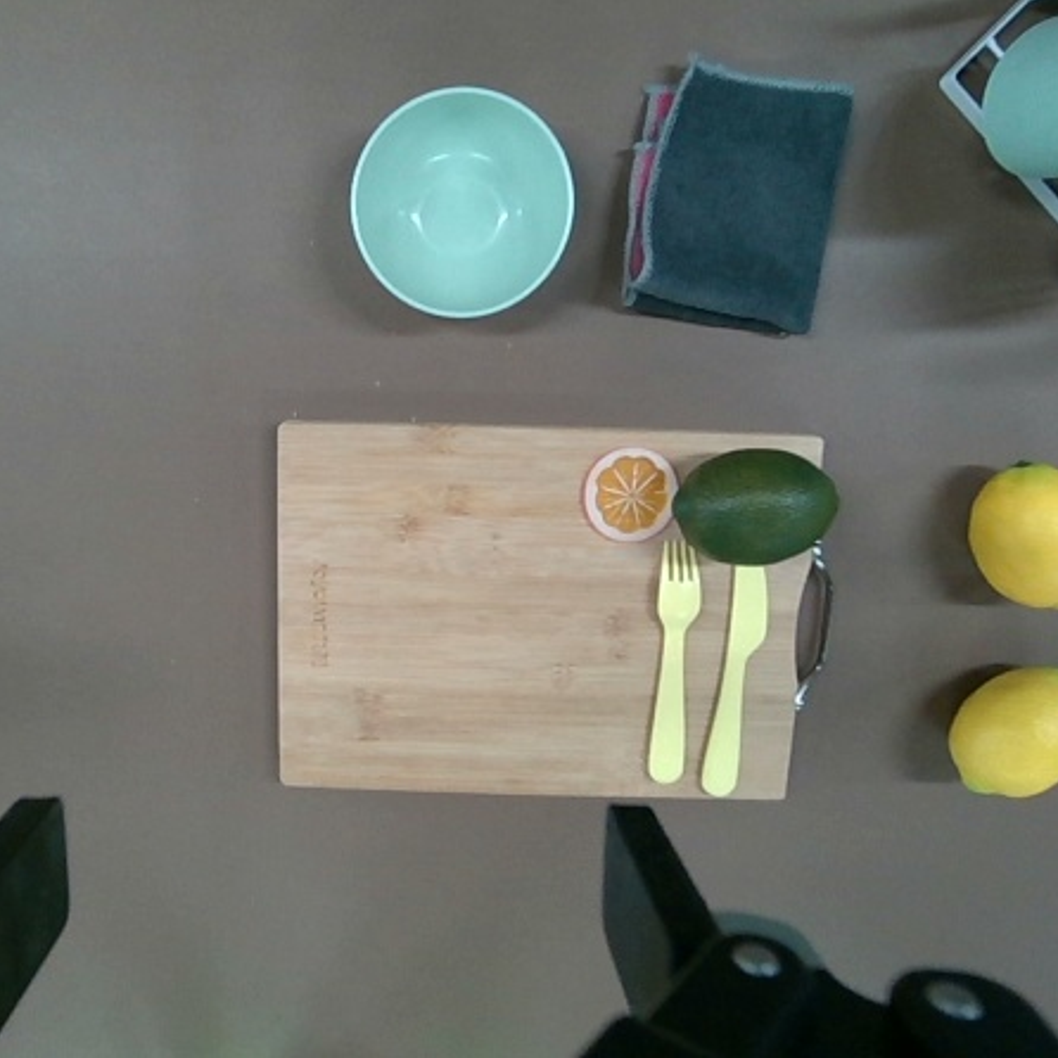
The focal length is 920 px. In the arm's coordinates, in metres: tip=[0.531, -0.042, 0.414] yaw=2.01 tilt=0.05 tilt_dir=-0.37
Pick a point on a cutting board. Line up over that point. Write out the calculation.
Cutting board: at (470, 641)
Going straight down, the gripper lands at: (406, 489)
Gap right in the image ~ 0.040 m
Gap up in the image ~ -0.097 m
Image right, in the arm's axes = (cos(yaw), sin(yaw)) = (cos(2.01), sin(2.01)) = (-0.425, 0.905)
Image up, in the arm's axes = (-sin(yaw), cos(yaw)) = (-0.905, -0.425)
Move = gap right * image right + gap up * image up = 0.040 * (-0.425, 0.905) + (-0.097) * (-0.905, -0.425) = (0.071, 0.077) m
New position = tip + move = (0.531, -0.042) + (0.071, 0.077) = (0.602, 0.035) m
Length of the move = sqrt(0.071**2 + 0.077**2) = 0.105 m
Lined up before moving (within 0.02 m)? 0.105 >= 0.02, so no
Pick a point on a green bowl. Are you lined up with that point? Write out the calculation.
Green bowl: at (463, 179)
Going straight down, the gripper lands at: (406, 489)
Gap right in the image ~ 0.036 m
Gap up in the image ~ 0.182 m
Image right, in the arm's axes = (cos(yaw), sin(yaw)) = (cos(2.01), sin(2.01)) = (-0.425, 0.905)
Image up, in the arm's axes = (-sin(yaw), cos(yaw)) = (-0.905, -0.425)
Move = gap right * image right + gap up * image up = 0.036 * (-0.425, 0.905) + 0.182 * (-0.905, -0.425) = (-0.180, -0.045) m
New position = tip + move = (0.531, -0.042) + (-0.180, -0.045) = (0.351, -0.087) m
Length of the move = sqrt((-0.180)**2 + (-0.045)**2) = 0.186 m
Lined up (within 0.02 m)? 0.186 >= 0.02, so no
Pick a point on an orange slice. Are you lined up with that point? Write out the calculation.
Orange slice: at (632, 482)
Going straight down, the gripper lands at: (406, 489)
Gap right in the image ~ 0.137 m
Gap up in the image ~ 0.004 m
Image right, in the arm's axes = (cos(yaw), sin(yaw)) = (cos(2.01), sin(2.01)) = (-0.425, 0.905)
Image up, in the arm's axes = (-sin(yaw), cos(yaw)) = (-0.905, -0.425)
Move = gap right * image right + gap up * image up = 0.137 * (-0.425, 0.905) + 0.004 * (-0.905, -0.425) = (-0.062, 0.122) m
New position = tip + move = (0.531, -0.042) + (-0.062, 0.122) = (0.469, 0.080) m
Length of the move = sqrt((-0.062)**2 + 0.122**2) = 0.137 m
Lined up (within 0.02 m)? 0.137 >= 0.02, so no
